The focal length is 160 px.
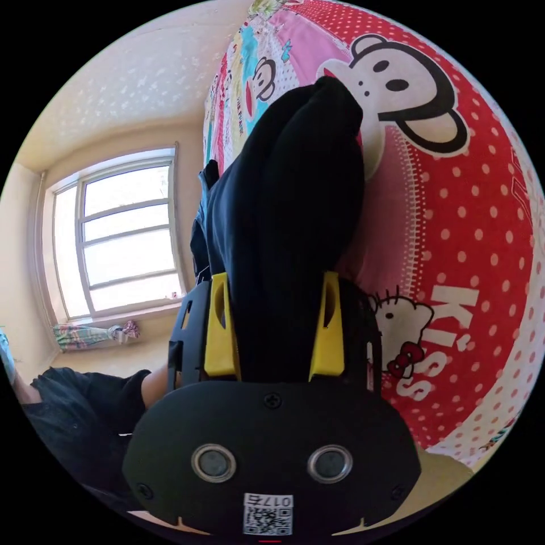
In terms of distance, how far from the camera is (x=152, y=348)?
1214 mm

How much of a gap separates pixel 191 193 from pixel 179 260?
68.7 centimetres

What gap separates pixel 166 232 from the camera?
1.44 m

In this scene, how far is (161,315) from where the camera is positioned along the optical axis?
56.36 inches

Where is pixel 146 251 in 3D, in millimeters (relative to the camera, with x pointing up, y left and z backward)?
(281, 1337, -1382)

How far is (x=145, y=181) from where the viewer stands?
48.24 inches

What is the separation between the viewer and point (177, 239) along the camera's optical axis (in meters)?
1.41

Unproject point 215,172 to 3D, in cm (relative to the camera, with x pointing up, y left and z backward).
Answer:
(45.6, 24.3, -57.7)

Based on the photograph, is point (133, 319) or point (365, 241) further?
point (133, 319)

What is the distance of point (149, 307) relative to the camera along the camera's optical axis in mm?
1431

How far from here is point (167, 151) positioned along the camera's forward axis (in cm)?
113.2

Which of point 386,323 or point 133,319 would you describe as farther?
point 133,319

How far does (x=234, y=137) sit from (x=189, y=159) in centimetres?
132.9

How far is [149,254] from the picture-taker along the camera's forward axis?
1398mm

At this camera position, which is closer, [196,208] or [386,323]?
[386,323]

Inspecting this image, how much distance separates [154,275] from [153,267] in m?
0.09

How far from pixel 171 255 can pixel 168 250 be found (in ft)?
0.22

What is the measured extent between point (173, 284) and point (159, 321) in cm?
43.3

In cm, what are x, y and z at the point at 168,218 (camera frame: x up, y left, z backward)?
(63.5, 109.9, -141.5)

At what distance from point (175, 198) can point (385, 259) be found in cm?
180.7

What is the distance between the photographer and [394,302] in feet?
0.34
